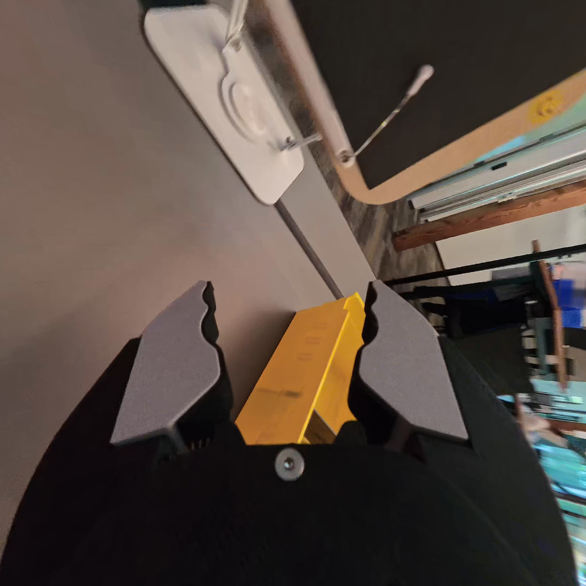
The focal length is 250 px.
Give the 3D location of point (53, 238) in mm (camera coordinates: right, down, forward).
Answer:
(-175, -40, 180)

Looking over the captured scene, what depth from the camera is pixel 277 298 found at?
1.148 ft

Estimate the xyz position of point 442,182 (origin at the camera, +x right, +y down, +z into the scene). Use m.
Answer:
(2.156, -1.584, 3.540)

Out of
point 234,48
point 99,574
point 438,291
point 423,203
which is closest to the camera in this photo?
point 99,574

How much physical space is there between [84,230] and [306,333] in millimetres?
239

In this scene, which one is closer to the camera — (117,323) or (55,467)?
(55,467)

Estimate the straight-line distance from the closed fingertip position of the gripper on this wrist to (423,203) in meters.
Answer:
4.426

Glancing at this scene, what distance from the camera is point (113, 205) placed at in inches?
8.33

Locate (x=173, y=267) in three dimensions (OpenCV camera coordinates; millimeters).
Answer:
(-119, -25, 244)

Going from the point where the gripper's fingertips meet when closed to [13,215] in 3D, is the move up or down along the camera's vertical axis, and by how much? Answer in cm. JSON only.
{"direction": "up", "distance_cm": 4.6}

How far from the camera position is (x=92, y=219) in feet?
0.654

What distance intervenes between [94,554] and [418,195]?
4425 millimetres

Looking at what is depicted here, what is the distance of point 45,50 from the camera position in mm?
189

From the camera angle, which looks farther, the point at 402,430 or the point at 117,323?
the point at 117,323

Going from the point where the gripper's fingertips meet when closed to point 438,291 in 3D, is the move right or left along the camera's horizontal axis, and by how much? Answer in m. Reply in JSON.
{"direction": "right", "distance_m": 1.384}

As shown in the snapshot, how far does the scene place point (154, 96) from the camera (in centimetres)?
25.0

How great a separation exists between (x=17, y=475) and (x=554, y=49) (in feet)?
1.659

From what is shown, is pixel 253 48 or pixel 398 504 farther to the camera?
pixel 253 48

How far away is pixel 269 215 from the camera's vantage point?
1.177ft

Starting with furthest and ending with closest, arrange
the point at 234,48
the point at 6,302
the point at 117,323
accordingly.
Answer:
the point at 234,48 → the point at 117,323 → the point at 6,302

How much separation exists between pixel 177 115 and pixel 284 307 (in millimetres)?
258

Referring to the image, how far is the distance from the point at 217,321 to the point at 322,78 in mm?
256

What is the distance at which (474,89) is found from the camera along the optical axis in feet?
0.728

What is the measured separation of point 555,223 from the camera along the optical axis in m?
3.865

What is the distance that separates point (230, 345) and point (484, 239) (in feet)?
18.055

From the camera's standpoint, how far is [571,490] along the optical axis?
4.481 meters

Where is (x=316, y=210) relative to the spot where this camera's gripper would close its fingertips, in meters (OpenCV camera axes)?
(0.044, -0.147, 0.313)
